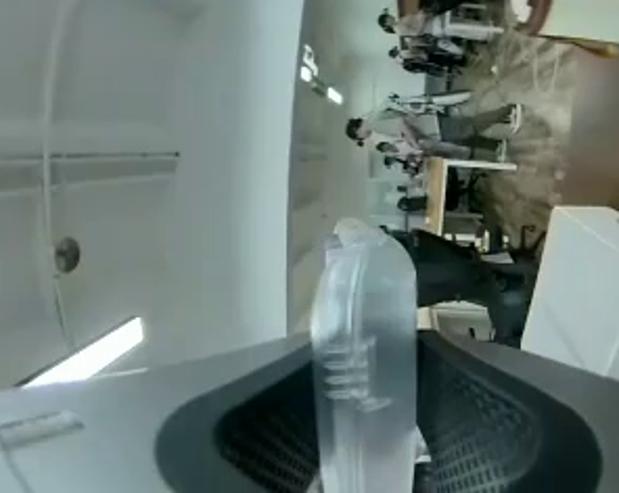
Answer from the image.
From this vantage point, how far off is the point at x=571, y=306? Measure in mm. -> about 287 mm
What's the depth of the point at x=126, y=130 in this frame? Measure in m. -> about 2.469 m
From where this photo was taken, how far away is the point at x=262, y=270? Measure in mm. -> about 3221 mm
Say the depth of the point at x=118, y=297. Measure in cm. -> about 292.9 cm
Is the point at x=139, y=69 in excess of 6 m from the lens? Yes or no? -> no
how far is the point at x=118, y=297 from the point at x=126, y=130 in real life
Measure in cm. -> about 150.0 cm
